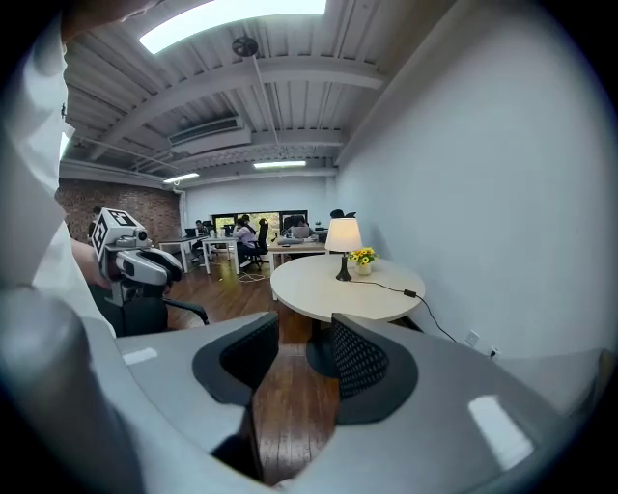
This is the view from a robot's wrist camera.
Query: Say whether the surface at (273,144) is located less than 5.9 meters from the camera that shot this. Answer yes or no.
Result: Yes
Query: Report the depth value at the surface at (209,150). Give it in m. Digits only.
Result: 2.13
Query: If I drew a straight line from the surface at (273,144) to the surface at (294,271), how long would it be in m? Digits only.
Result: 2.51
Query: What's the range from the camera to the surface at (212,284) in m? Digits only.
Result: 2.25
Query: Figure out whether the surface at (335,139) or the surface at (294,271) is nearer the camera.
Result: surface at (294,271)
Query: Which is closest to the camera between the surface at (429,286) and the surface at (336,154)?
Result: surface at (429,286)
